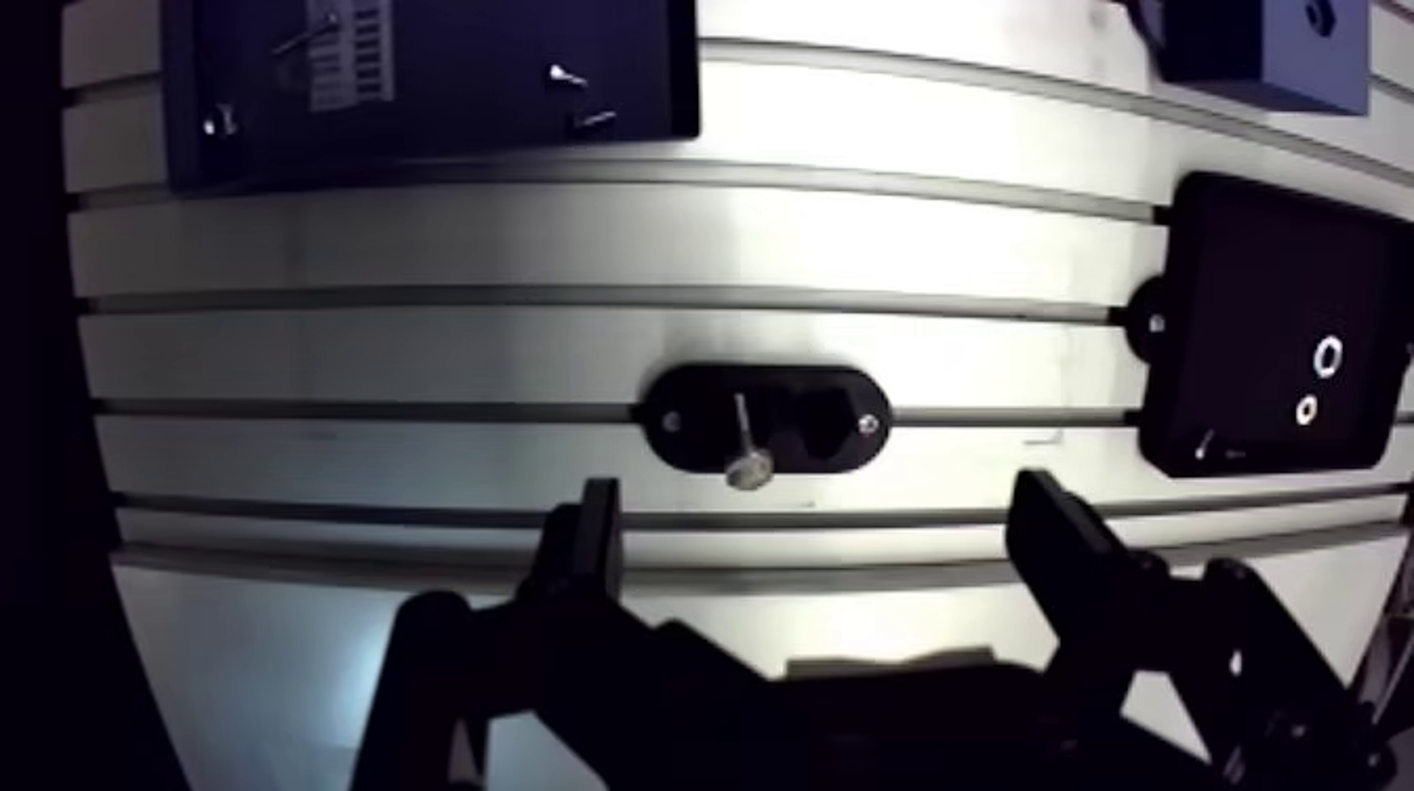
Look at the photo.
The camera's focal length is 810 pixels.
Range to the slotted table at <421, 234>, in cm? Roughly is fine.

31

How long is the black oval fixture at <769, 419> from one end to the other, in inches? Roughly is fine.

4

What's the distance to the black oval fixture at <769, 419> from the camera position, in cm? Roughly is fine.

32

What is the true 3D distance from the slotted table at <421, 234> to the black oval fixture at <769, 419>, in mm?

158

